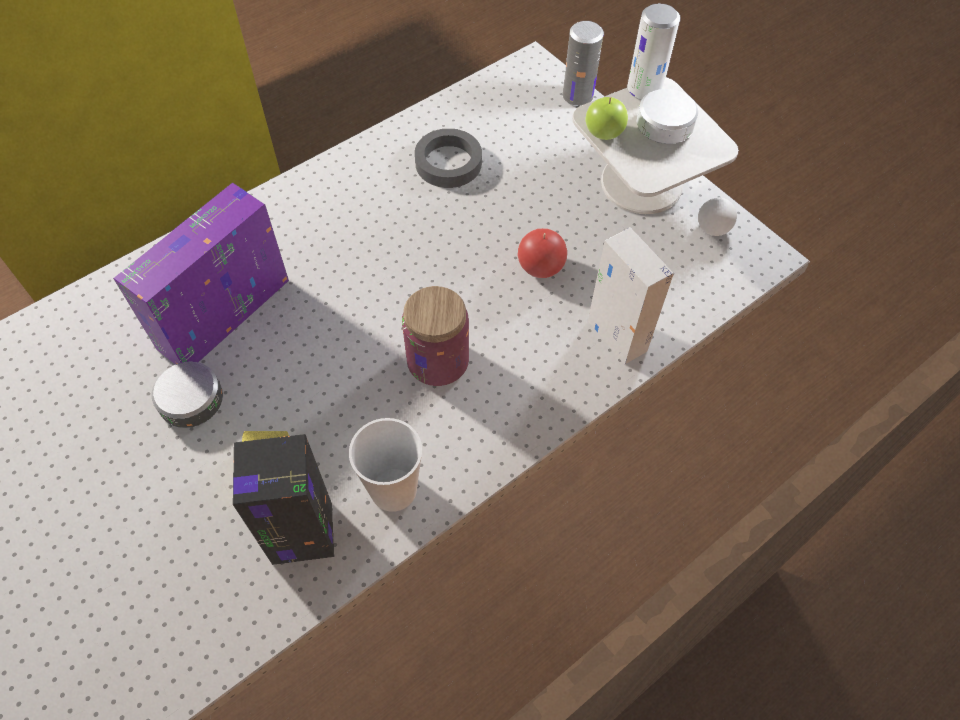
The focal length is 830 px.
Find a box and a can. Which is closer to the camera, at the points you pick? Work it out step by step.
Box: pixel (628, 295), depth ≈ 104.4 cm
Can: pixel (667, 116), depth ≈ 119.5 cm
Compare the depths: 104.4 < 119.5
Closer: box
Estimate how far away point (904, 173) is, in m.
2.498
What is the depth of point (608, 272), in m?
1.061
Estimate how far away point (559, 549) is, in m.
1.882
